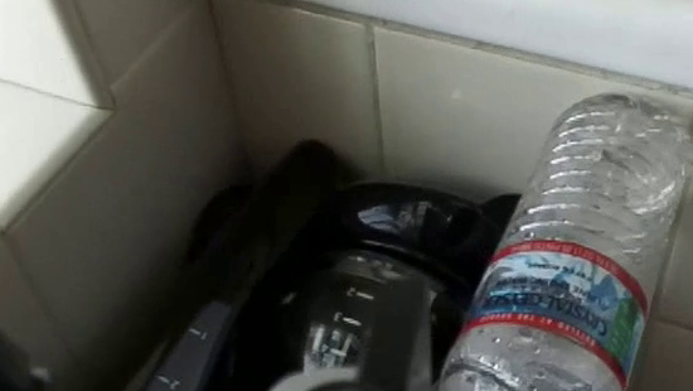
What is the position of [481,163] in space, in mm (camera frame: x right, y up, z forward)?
(67, 16, 453)

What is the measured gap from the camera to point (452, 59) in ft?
1.364

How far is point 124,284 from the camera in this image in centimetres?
45.3

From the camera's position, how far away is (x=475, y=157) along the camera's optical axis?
1.482ft

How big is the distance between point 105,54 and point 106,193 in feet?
0.199

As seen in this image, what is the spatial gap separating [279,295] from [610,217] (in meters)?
0.168

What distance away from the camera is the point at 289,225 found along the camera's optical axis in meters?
0.458

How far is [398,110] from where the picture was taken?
0.455m

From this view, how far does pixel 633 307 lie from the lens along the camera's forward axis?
323 millimetres

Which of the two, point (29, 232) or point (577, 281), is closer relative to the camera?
point (577, 281)

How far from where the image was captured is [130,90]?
0.427 metres

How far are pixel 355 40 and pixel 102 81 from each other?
0.365 feet

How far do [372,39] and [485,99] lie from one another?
0.193 feet

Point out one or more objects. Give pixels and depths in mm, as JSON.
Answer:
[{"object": "tiled counter", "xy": [468, 78], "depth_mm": 420}, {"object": "labelled bottle", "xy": [555, 294], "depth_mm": 313}]

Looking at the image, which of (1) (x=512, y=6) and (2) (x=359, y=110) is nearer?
(1) (x=512, y=6)

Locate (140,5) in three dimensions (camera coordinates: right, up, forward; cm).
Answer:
(-8.7, 8.2, 42.3)

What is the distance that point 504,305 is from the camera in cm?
31.6

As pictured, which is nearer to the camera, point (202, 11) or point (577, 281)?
point (577, 281)
